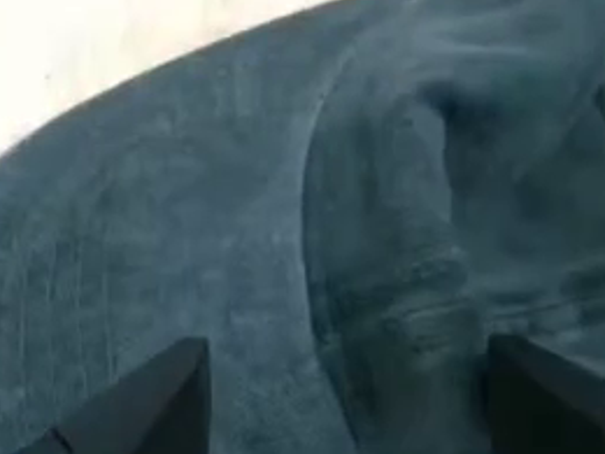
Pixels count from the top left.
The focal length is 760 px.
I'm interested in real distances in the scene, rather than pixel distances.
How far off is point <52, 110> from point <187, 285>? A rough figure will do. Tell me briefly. Somewhere around 3 in.
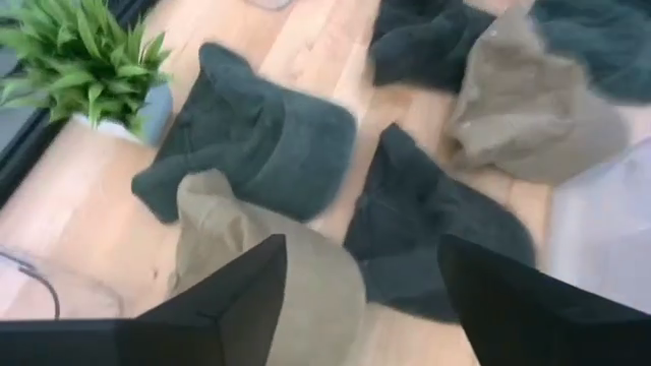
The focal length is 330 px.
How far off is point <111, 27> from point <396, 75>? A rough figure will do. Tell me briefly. Somewhere around 12 in.
